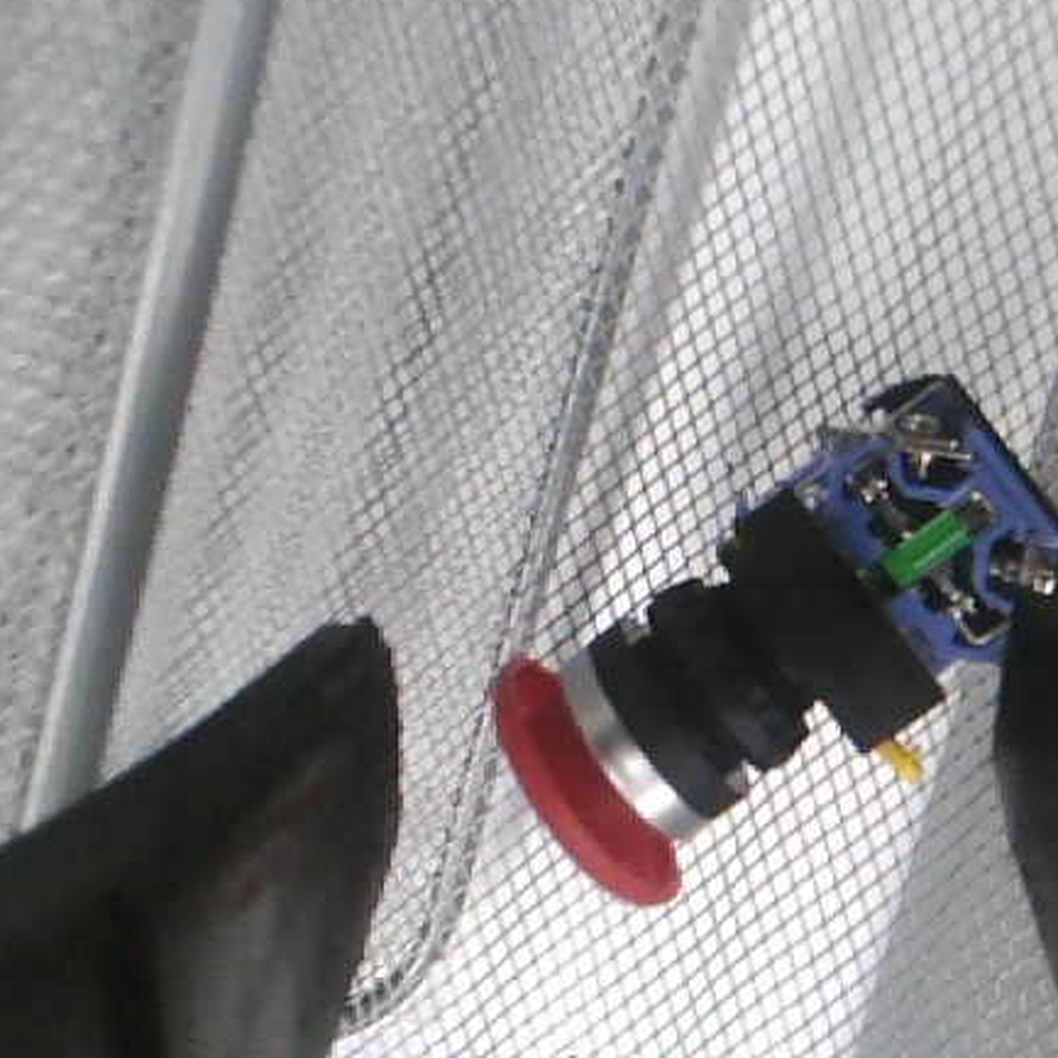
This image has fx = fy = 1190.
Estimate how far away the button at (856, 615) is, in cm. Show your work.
Real span ≈ 8.6 cm
Endpoints: (560, 839), (1033, 483)
Span in pixels = sqrt((1033 - 560)^2 + (839 - 483)^2) = 592 px
Distance = focal length * real span / span in pixels = 1190 * 8.6 / 592 = 17.3 cm
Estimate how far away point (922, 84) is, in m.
0.261
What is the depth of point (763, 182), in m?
0.266
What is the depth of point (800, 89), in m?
0.264
